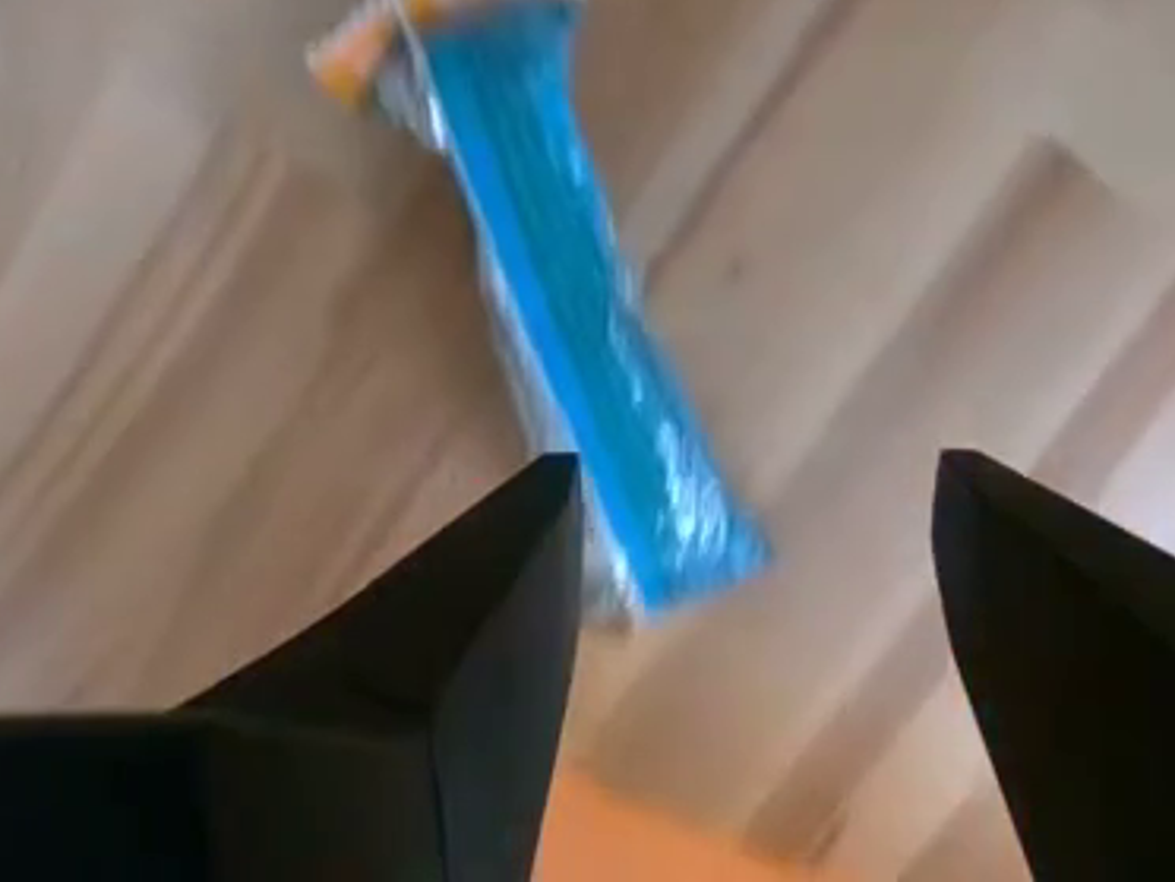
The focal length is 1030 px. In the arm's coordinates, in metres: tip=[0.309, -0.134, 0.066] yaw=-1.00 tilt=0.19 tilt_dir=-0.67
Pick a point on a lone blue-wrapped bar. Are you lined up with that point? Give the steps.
Lone blue-wrapped bar: pixel (566, 390)
Where the gripper would land: (658, 322)
Error right in the picture ≈ -0.016 m
Error up in the picture ≈ -0.008 m
Picture right, in the arm's axes = (cos(yaw), sin(yaw)) = (cos(-1.00), sin(-1.00)) = (0.540, -0.841)
Picture up, in the arm's axes = (-sin(yaw), cos(yaw)) = (0.841, 0.540)
Move = error right × picture right + error up × picture up = -0.016 × (0.540, -0.841) + (-0.008) × (0.841, 0.540) = (-0.015, 0.009) m
Target = tip + move = (0.309, -0.134) + (-0.015, 0.009) = (0.294, -0.125) m
Length of the move = √((-0.015)² + 0.009²) = 0.017 m
Lined up (within 0.02 m)? 0.017 < 0.02, so yes
